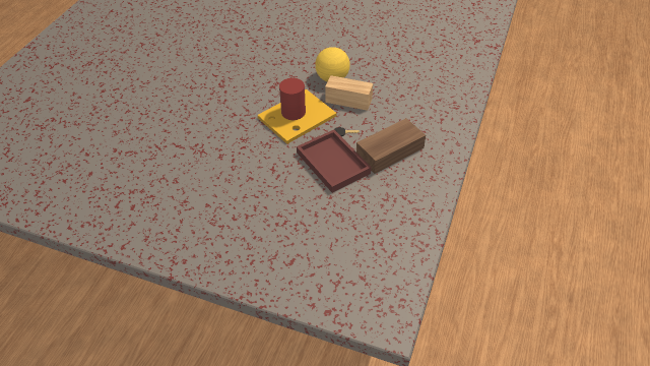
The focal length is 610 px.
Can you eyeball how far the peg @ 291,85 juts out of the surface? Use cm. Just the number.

6.1

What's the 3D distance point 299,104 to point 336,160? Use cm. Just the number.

12.6

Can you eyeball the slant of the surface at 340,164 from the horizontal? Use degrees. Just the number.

0

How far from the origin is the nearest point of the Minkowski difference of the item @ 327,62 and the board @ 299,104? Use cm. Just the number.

3.6

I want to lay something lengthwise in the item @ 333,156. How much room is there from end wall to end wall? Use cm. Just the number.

10.0

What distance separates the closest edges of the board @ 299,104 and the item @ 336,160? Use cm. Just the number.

2.8

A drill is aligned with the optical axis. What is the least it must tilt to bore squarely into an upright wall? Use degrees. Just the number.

48

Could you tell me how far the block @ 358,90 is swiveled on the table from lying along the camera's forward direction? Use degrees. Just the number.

72

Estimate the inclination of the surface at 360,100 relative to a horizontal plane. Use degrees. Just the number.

90

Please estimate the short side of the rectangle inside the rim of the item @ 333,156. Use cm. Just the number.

6.7

